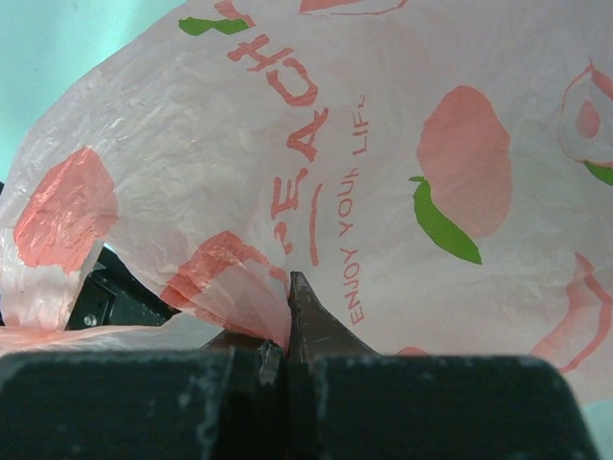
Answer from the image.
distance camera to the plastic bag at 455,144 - 0.266 m
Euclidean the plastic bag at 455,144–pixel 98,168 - 0.216 m
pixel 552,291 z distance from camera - 0.275 m
